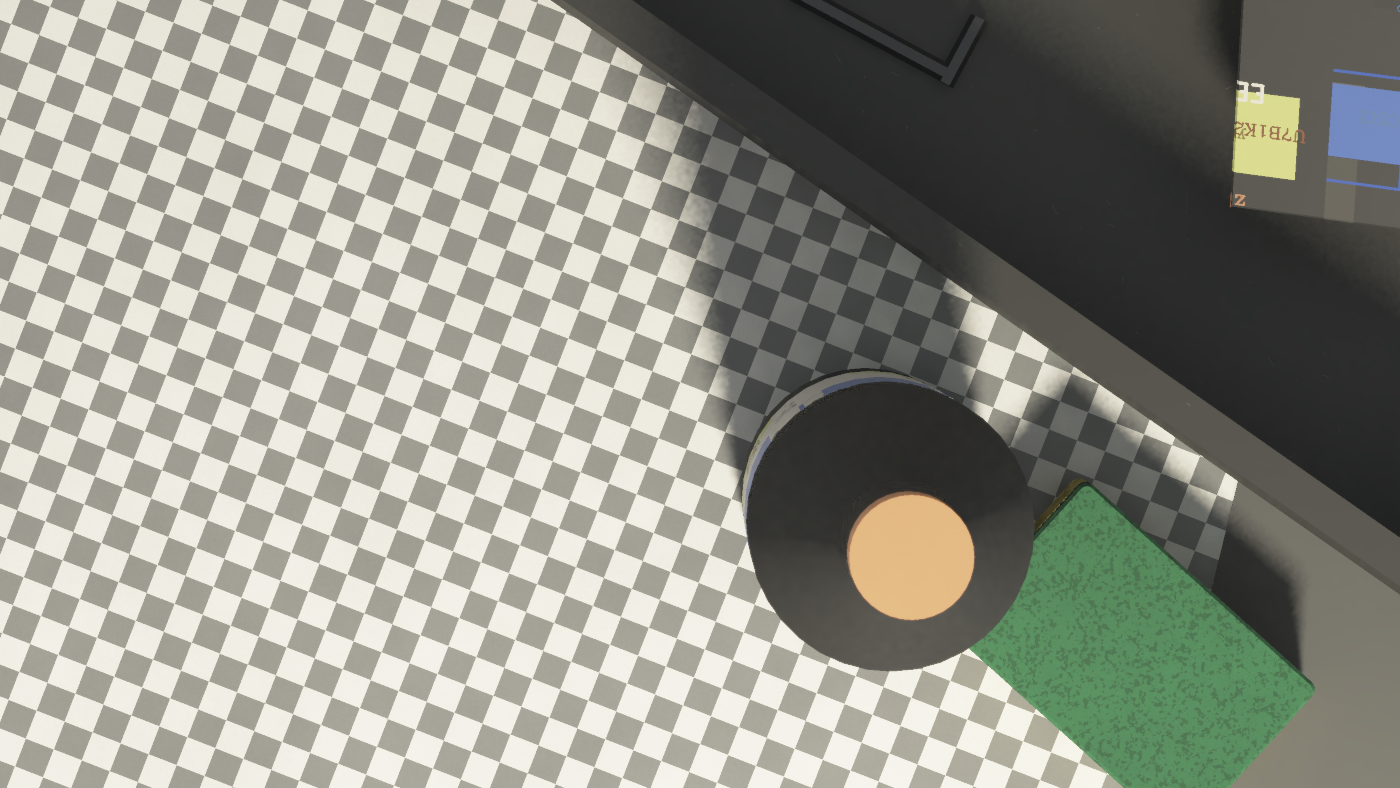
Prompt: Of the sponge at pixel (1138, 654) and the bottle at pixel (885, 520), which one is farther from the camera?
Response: the sponge

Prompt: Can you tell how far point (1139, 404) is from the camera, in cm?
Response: 133 cm

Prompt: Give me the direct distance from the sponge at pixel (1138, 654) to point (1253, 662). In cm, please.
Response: 3 cm

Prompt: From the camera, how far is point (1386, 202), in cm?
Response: 133 cm

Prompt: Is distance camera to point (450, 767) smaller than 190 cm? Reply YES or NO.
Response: YES

